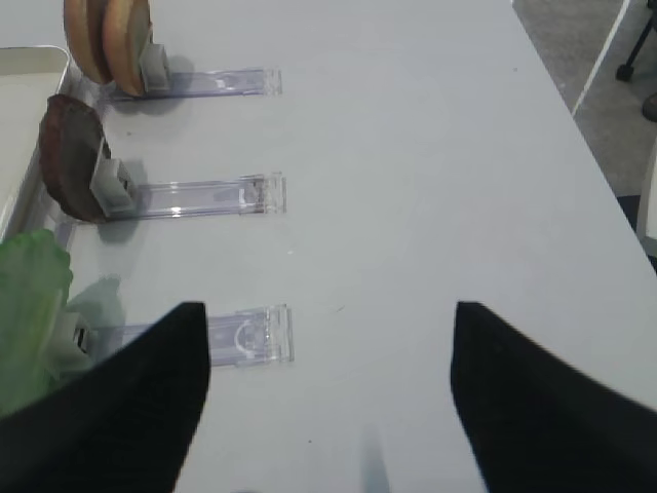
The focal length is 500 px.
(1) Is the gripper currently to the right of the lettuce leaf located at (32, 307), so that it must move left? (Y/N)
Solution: Y.
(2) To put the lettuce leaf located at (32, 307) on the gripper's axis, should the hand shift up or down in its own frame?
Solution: Move down.
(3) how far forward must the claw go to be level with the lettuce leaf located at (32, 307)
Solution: That'd be 118 mm.
